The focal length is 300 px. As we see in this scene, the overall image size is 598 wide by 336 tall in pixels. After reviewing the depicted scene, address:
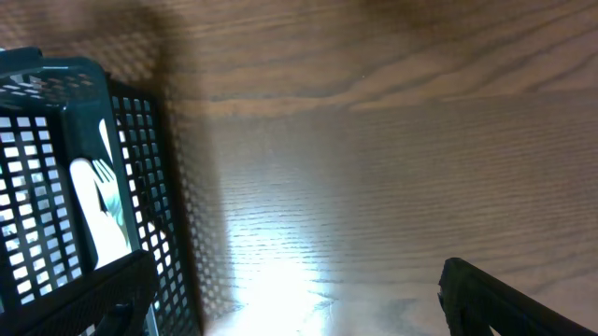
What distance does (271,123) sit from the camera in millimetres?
275

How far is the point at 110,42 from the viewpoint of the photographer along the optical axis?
11.02 inches

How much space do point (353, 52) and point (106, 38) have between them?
0.23 meters

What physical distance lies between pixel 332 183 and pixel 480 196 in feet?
0.43

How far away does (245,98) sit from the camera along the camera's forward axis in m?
0.27

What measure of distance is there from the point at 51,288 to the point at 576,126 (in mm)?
474

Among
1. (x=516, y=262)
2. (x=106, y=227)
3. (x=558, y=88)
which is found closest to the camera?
(x=558, y=88)

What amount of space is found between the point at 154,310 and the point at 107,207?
122mm

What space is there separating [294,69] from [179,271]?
213 mm

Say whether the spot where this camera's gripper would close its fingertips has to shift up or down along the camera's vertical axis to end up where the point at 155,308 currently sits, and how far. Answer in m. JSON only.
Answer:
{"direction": "down", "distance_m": 0.073}

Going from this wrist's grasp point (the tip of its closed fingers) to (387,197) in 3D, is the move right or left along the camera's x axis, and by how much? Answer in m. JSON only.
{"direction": "right", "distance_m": 0.082}

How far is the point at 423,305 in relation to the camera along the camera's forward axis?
0.934ft

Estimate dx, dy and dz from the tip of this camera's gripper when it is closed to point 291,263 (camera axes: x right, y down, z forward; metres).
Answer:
(-0.005, 0.059, 0.198)

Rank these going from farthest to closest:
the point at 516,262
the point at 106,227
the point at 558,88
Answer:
the point at 106,227 > the point at 516,262 > the point at 558,88

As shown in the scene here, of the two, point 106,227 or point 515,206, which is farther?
point 106,227

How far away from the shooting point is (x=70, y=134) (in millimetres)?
292

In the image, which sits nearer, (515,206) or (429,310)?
(515,206)

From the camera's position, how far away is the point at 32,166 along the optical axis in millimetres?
263

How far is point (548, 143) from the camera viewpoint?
25.1 cm

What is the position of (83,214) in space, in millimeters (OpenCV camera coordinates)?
(-212, 47, 299)

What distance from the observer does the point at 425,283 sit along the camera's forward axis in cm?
28.1

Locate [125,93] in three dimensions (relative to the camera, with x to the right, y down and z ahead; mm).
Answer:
(-128, -55, 227)

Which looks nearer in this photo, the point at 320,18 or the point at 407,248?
the point at 320,18

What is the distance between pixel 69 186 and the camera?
11.59 inches

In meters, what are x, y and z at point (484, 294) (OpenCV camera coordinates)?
(0.046, 0.031, 0.074)

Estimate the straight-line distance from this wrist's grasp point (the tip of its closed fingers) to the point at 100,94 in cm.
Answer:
18.6

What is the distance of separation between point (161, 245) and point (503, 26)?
0.33 meters
